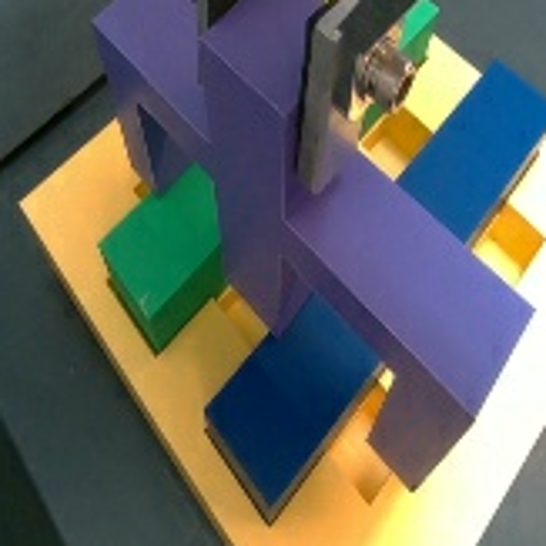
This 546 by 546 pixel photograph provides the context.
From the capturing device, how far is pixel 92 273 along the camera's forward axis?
0.823 feet

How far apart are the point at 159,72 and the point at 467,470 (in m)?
0.17

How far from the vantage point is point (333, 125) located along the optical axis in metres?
0.12

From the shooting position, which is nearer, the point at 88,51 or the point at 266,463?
the point at 266,463

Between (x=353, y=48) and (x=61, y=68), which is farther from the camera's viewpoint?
(x=61, y=68)

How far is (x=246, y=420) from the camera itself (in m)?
0.20

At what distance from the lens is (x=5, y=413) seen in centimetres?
27.8

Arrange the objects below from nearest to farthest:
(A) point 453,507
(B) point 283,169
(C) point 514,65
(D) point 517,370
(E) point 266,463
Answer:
(B) point 283,169
(E) point 266,463
(A) point 453,507
(D) point 517,370
(C) point 514,65

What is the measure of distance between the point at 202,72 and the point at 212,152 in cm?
2.5

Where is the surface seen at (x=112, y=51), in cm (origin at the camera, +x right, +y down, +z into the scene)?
(-5.9, -6.1, 18.6)

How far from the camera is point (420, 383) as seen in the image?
14.3 cm

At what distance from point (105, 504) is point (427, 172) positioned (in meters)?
0.20

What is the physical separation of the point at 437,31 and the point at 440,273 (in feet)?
0.94

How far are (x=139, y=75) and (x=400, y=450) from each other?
0.13 metres

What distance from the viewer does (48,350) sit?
291 millimetres

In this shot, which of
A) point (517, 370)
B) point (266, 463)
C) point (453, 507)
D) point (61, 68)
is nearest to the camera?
point (266, 463)

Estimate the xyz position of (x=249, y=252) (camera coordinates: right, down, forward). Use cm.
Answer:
(-0.8, -0.5, 18.2)

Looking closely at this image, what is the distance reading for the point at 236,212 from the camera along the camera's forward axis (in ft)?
0.56

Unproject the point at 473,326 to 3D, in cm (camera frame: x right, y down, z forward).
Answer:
(5.3, 1.0, 14.3)

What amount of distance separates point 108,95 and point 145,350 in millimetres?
177

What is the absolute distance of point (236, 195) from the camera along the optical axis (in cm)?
16.6

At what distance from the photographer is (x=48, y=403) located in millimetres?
280
